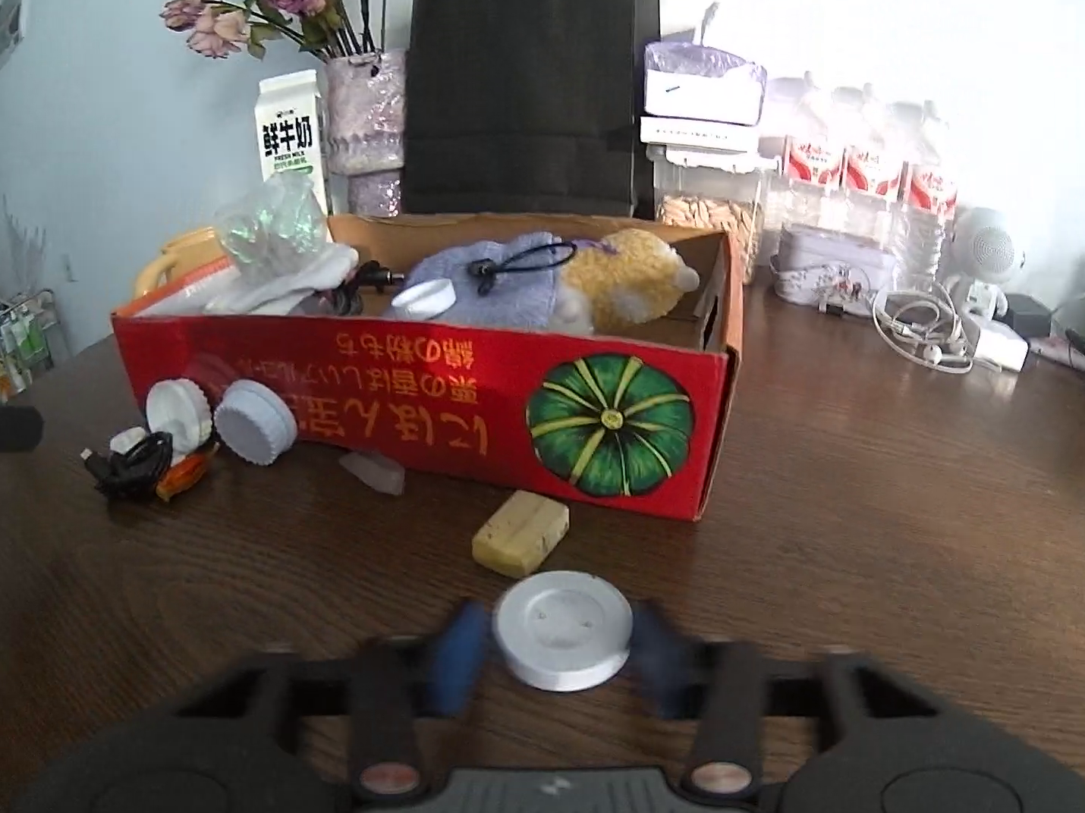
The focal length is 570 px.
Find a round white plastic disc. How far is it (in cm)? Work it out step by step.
Location: (563, 626)
Opposite edges: (562, 571), (562, 691)
Span in pixels = 691 - 571 = 120 px
Actual span ≈ 3.3 cm
Depth = focal length × actual span / span in pixels = 570 × 3.3 / 120 = 15.7 cm
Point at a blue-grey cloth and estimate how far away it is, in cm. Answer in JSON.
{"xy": [520, 300], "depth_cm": 23.3}
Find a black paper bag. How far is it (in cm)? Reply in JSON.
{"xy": [525, 57], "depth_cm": 43.3}
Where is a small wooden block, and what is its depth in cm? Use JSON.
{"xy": [525, 529], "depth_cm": 19.3}
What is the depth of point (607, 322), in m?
0.309
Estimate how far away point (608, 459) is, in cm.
20.5
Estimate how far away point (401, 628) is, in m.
0.172
